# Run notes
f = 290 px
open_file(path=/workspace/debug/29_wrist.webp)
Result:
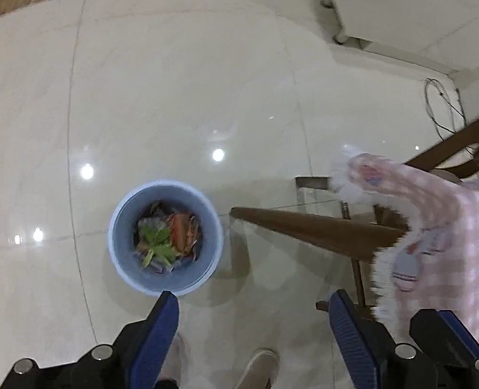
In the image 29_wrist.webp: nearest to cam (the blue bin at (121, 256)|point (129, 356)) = point (129, 356)
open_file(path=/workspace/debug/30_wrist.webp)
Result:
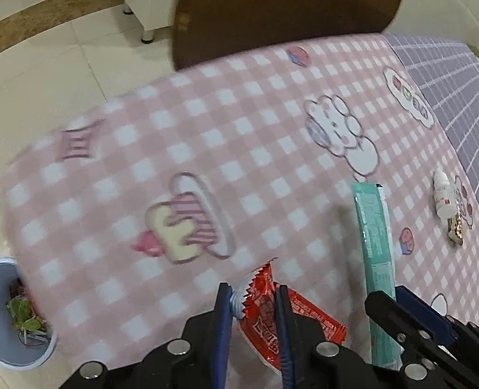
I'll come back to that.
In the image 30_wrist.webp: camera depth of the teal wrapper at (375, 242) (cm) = 17
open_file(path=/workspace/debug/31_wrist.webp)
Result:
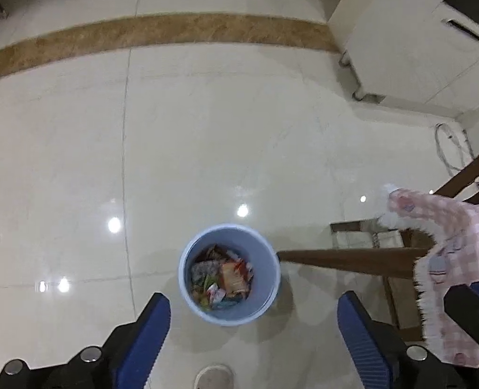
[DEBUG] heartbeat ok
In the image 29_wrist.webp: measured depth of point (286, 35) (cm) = 99
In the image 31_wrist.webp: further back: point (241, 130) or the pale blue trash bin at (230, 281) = point (241, 130)
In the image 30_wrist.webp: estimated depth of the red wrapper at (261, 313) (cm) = 12
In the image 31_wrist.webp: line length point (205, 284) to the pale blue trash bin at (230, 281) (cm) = 7
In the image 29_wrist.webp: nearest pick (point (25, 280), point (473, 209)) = point (473, 209)
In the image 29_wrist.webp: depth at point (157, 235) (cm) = 68
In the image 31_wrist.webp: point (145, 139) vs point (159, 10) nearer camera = point (145, 139)
